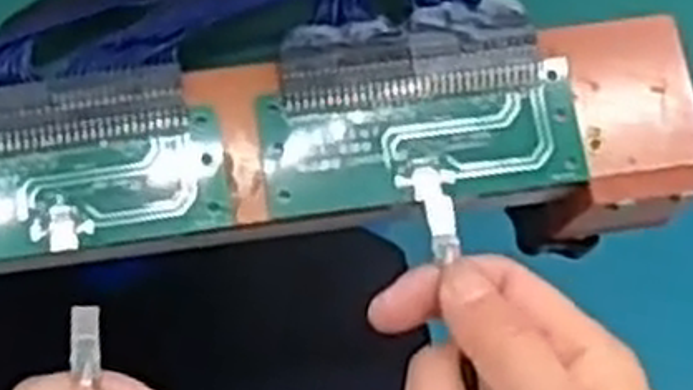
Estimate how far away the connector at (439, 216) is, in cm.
37.0
